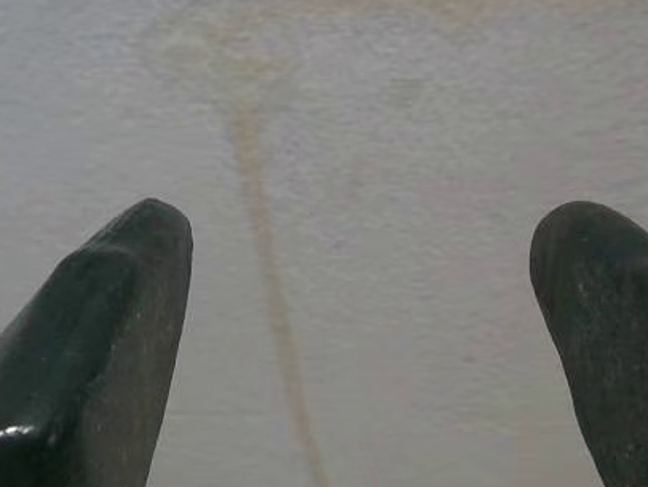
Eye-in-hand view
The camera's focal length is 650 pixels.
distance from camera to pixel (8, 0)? About 0.229m.
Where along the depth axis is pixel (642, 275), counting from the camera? About 0.075m.
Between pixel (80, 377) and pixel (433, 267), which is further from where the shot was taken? Pixel (433, 267).
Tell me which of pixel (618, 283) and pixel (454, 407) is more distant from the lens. Pixel (454, 407).
